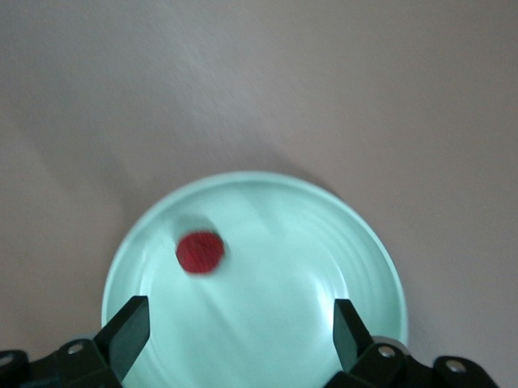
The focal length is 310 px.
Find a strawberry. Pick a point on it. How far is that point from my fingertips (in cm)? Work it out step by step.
Where the fingertips would meet: at (241, 315), depth ≈ 16.4 cm
Strawberry: at (201, 252), depth ≈ 19.9 cm
Ahead = object depth - fingertip depth = 19.9 - 16.4 = 3.5 cm
Right of the fingertips ≈ -2.8 cm
Down from the fingertips ≈ -2.7 cm
Straight-line distance = √(ahead² + right² + down²) = √(3.5² + (-2.8)² + (-2.7)²) = 5.2 cm
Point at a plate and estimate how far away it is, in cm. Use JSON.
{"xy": [356, 242], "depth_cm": 21.0}
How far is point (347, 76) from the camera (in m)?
0.218
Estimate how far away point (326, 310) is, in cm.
22.4
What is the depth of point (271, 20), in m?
0.216
